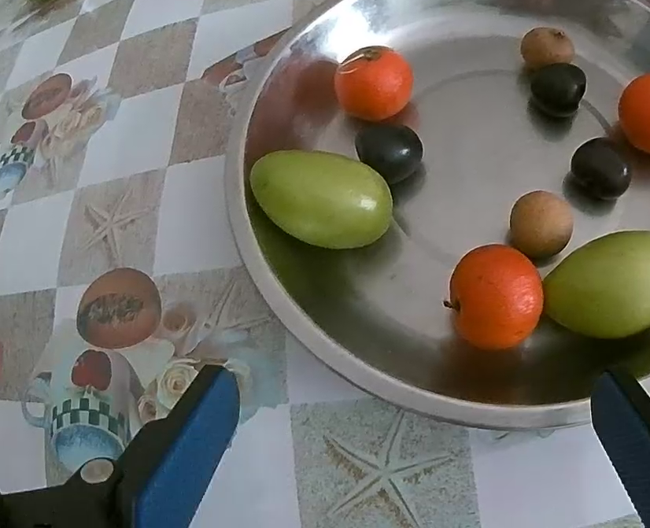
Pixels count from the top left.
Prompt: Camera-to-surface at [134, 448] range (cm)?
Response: Roughly 8.4 cm.

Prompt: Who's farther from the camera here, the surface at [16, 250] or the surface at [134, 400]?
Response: The surface at [16, 250].

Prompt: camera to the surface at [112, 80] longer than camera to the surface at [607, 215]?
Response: Yes.

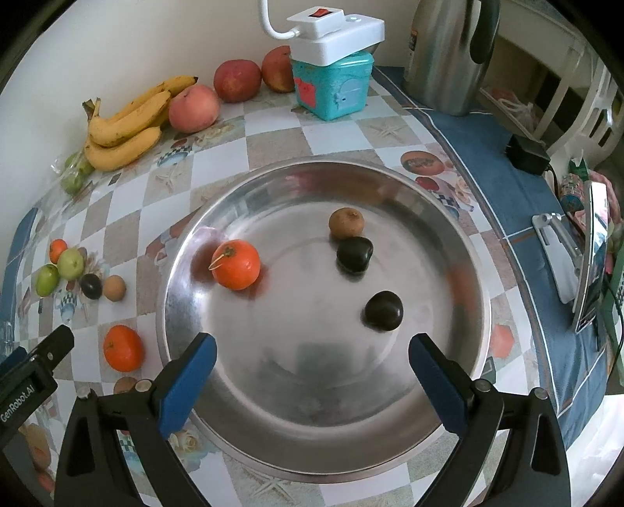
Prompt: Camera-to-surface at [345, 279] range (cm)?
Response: Roughly 18.1 cm.

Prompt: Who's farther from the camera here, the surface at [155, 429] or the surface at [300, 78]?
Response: The surface at [300, 78].

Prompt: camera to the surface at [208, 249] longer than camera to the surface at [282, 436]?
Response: Yes.

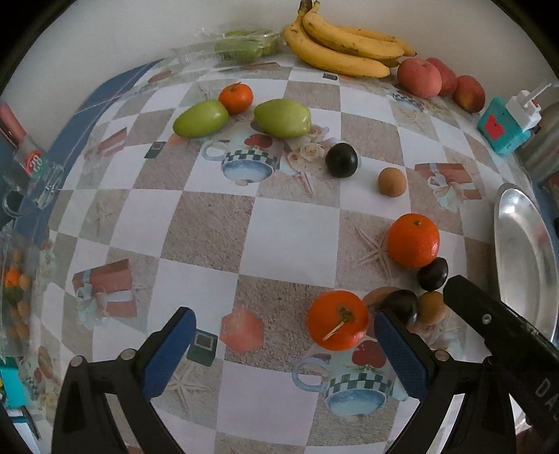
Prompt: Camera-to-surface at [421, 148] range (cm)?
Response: Roughly 18.6 cm.

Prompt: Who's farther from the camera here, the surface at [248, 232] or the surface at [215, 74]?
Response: The surface at [215, 74].

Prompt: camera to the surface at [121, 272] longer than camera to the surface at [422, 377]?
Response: Yes.

